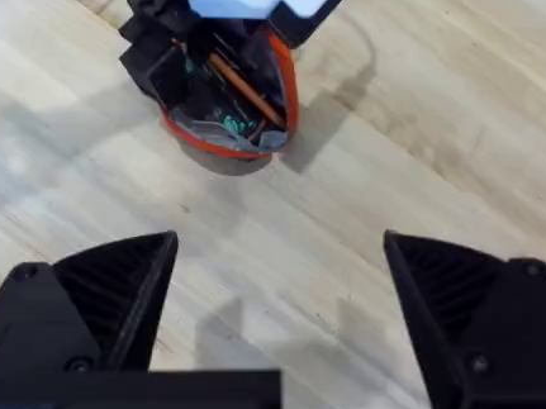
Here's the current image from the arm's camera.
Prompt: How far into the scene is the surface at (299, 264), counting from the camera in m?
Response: 0.510 m

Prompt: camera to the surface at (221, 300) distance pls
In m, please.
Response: 0.494 m

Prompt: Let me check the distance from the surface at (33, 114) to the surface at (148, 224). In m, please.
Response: 0.181 m

